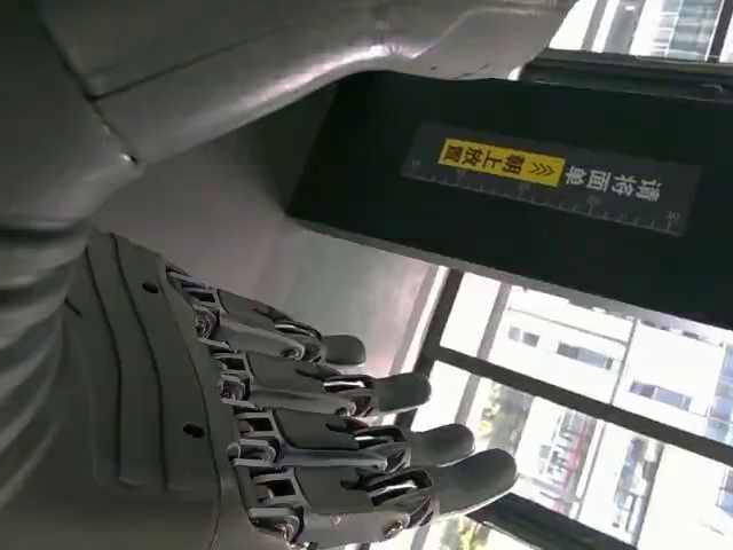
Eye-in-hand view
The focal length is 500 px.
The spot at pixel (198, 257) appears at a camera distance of 35.7 cm.
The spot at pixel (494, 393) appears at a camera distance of 241.8 cm.
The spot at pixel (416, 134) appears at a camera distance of 39.2 cm.
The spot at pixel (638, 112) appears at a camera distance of 32.1 cm.
